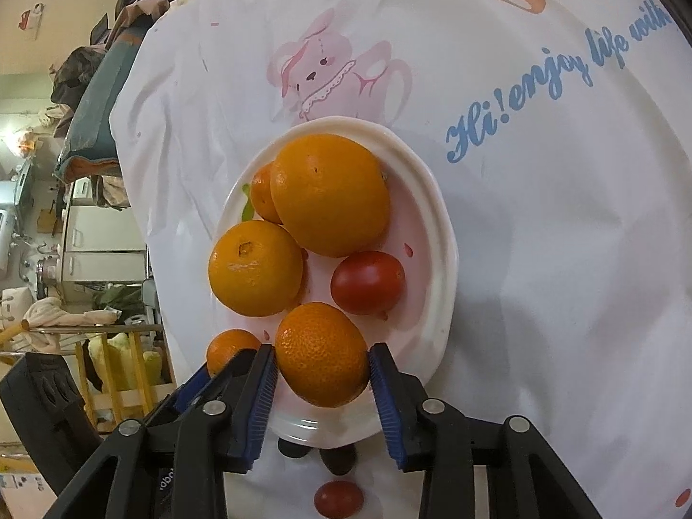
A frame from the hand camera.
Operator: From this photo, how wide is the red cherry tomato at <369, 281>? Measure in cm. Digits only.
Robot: 3.7
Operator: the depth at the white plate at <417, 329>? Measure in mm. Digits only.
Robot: 129
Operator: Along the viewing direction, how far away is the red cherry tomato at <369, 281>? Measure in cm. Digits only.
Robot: 13.5
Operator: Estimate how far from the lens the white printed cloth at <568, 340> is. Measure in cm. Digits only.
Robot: 7.5
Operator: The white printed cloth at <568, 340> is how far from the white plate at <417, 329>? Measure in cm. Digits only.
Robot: 6.9
